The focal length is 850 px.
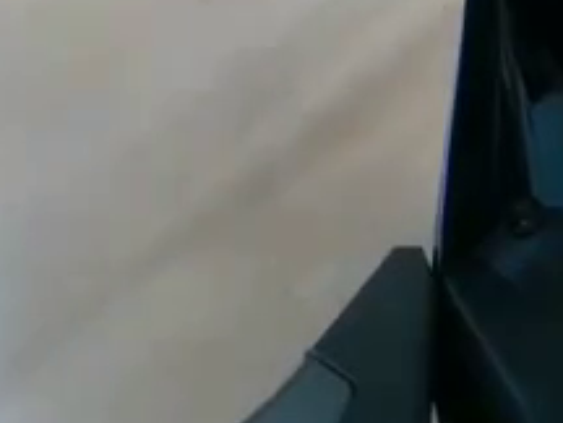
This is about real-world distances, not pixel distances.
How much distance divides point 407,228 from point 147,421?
5.8cm

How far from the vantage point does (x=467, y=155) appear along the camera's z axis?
107 millimetres

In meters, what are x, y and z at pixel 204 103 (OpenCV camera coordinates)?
(-0.014, -0.020, 0.158)

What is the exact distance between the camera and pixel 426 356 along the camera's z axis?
0.250 feet

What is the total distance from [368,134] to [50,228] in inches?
2.36

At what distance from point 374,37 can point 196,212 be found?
0.047 metres

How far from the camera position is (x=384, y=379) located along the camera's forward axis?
0.070 metres

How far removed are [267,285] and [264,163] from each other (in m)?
0.022

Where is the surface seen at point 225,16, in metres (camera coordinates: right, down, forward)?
(-0.010, -0.037, 0.160)

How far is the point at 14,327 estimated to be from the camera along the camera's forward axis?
0.503ft

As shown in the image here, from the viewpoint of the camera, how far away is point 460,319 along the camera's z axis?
85mm

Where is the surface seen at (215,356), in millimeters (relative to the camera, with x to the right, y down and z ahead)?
(-11, 25, 154)

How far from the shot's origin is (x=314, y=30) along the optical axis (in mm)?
160

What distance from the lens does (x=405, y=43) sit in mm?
161

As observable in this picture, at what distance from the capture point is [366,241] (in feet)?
0.516

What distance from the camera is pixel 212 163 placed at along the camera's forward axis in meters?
0.157
